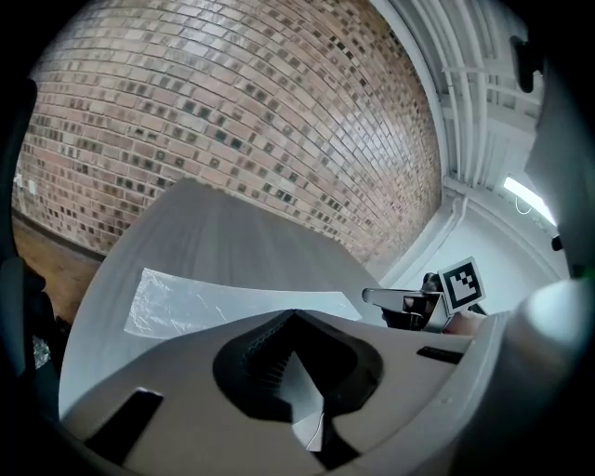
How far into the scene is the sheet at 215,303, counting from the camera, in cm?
~22 centimeters
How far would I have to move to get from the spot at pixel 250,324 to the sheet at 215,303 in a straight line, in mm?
~201 millimeters
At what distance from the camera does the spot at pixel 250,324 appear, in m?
~0.07 meters
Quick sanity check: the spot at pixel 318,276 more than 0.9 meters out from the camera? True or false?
False
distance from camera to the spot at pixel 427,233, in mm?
~2105 millimeters
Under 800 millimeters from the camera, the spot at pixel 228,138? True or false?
True
